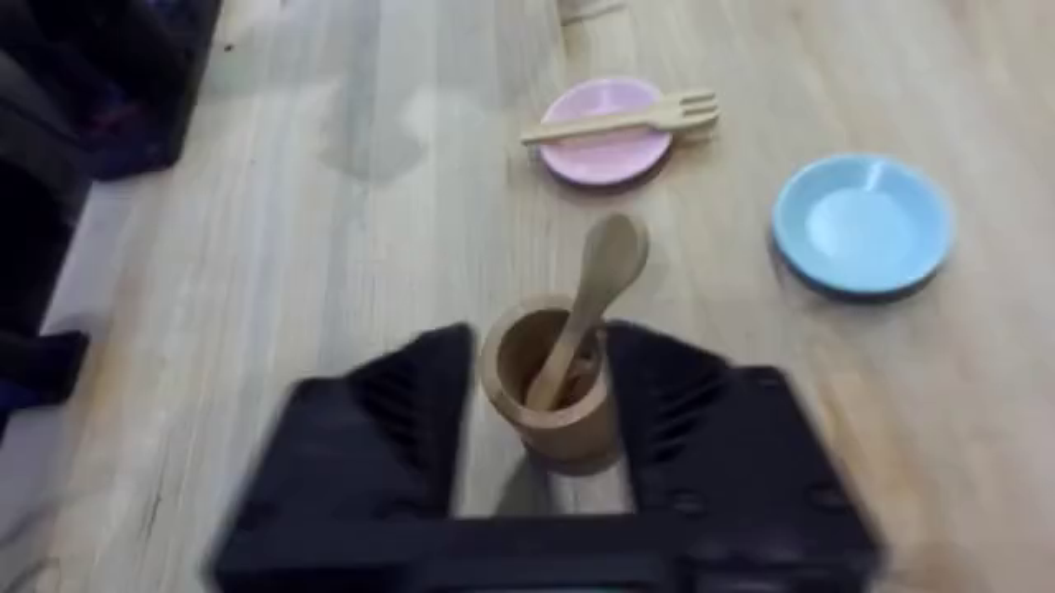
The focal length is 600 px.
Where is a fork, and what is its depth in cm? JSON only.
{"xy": [683, 112], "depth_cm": 33.9}
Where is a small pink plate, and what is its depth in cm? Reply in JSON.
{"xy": [605, 158], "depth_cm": 34.8}
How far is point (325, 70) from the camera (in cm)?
45.1
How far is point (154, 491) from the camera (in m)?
0.319
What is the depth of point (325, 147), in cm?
41.2
